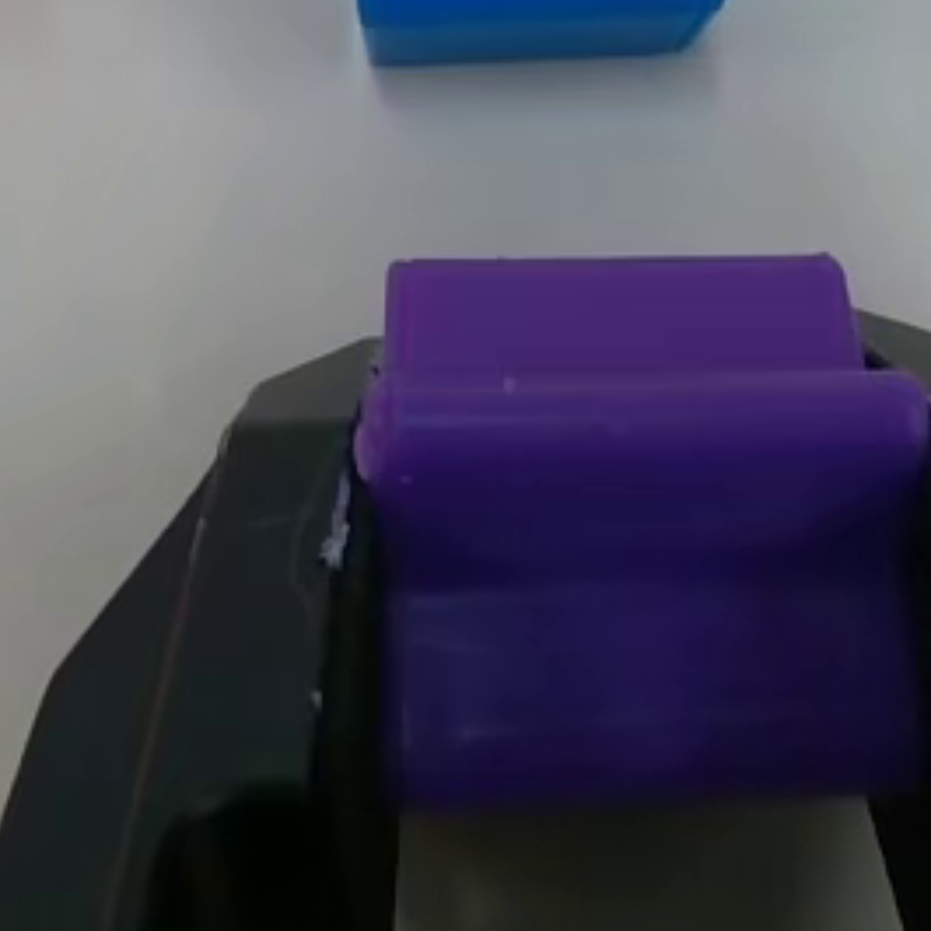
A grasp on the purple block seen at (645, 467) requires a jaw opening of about 28 mm.
